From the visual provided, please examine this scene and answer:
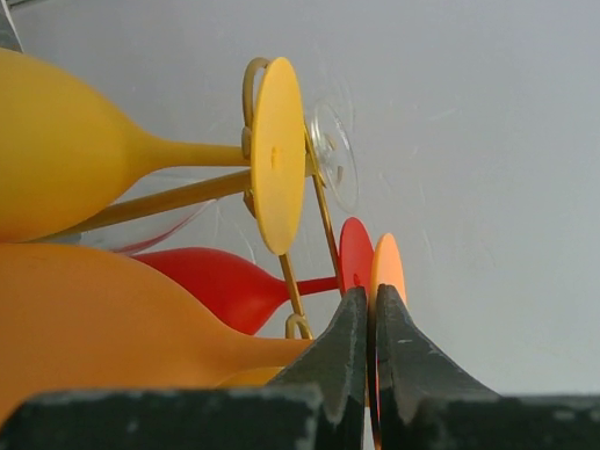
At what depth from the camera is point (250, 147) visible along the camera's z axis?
17.8cm

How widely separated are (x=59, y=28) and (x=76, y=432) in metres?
0.699

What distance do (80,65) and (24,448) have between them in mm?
681

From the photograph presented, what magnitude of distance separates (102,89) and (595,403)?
0.681 metres

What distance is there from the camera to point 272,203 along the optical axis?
0.190m

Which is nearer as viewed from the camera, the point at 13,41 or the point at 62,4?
the point at 13,41

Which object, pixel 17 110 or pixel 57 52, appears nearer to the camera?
pixel 17 110

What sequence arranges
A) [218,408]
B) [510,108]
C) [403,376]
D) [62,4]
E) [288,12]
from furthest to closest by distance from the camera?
[62,4] → [288,12] → [510,108] → [403,376] → [218,408]

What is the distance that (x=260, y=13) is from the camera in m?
0.578

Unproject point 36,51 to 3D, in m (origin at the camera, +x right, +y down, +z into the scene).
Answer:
(-0.304, -0.204, 0.648)

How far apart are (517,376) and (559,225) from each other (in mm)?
195

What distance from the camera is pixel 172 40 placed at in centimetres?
60.8

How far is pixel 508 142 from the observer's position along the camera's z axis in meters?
0.538

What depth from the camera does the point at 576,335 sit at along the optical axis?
1.822 ft

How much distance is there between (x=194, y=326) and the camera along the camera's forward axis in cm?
17.4

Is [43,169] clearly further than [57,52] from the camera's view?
No

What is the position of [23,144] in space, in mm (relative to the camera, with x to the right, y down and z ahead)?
(-91, -27, 184)

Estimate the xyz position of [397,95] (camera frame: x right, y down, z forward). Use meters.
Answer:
(0.111, -0.146, 0.559)

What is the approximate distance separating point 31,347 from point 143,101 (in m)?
0.509

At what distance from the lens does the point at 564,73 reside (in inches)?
20.12

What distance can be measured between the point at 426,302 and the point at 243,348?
1.489 ft

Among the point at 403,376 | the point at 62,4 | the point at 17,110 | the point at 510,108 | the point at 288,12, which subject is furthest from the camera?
the point at 62,4

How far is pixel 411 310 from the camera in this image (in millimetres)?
599
